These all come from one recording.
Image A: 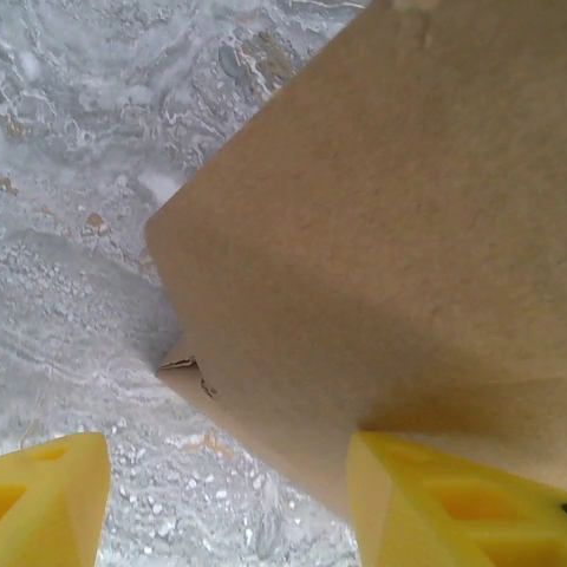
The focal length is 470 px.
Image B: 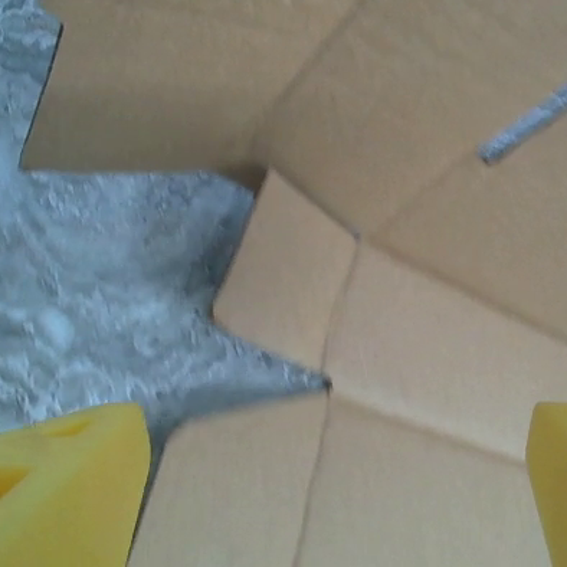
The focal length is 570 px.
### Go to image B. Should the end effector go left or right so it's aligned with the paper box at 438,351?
right

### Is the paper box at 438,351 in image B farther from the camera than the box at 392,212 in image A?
yes

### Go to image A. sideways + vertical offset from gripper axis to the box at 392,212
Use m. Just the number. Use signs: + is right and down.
[0.023, -0.053]

